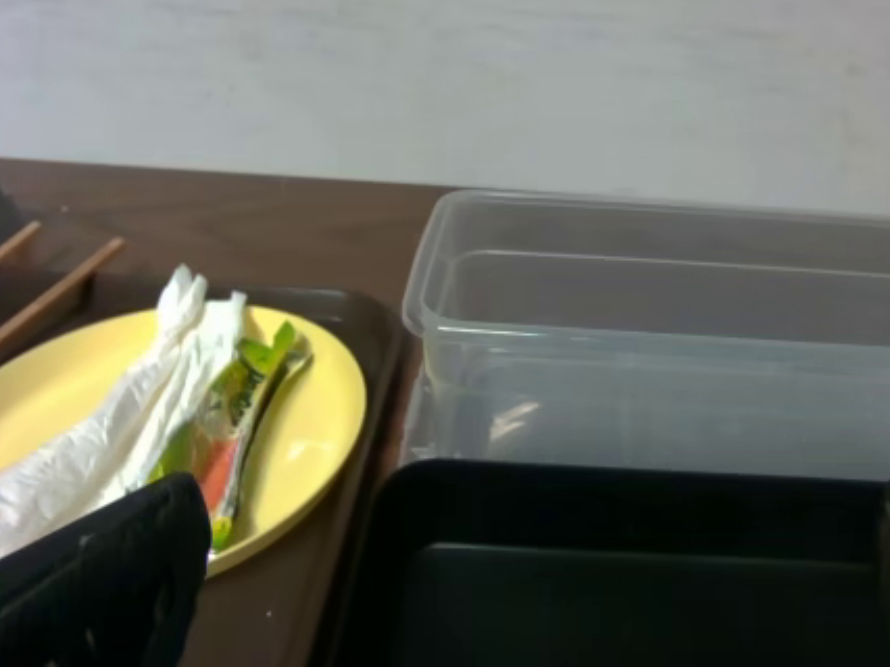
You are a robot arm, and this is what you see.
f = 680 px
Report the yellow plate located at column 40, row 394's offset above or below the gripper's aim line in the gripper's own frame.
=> down 11.5 centimeters
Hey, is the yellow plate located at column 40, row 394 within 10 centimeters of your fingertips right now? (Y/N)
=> N
